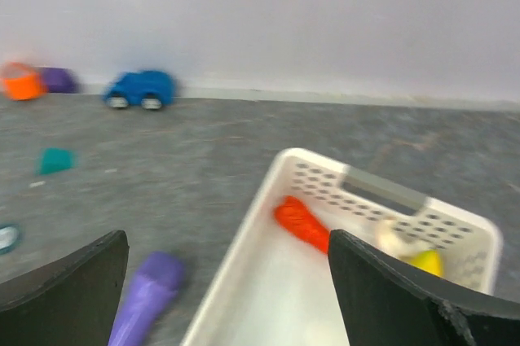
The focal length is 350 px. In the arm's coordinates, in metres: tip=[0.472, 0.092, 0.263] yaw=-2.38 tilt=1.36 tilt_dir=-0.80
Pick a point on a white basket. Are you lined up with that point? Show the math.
White basket: pixel (270, 297)
Going straight down, the gripper lands at: (244, 319)
Offset right in the image ≈ 0.028 m
Offset up in the image ≈ 0.022 m
Image right, in the arm's axes = (cos(yaw), sin(yaw)) = (cos(-2.38), sin(-2.38)) = (-0.724, -0.690)
Image up, in the arm's axes = (-sin(yaw), cos(yaw)) = (0.690, -0.724)
Move = offset right × image right + offset up × image up = 0.028 × (-0.724, -0.690) + 0.022 × (0.690, -0.724) = (-0.005, -0.035) m
Target = tip + move = (0.472, 0.092) + (-0.005, -0.035) = (0.467, 0.057) m
Length of the move = √((-0.005)² + (-0.035)²) = 0.035 m
Lined up (within 0.02 m)? 0.035 ≥ 0.02, so no
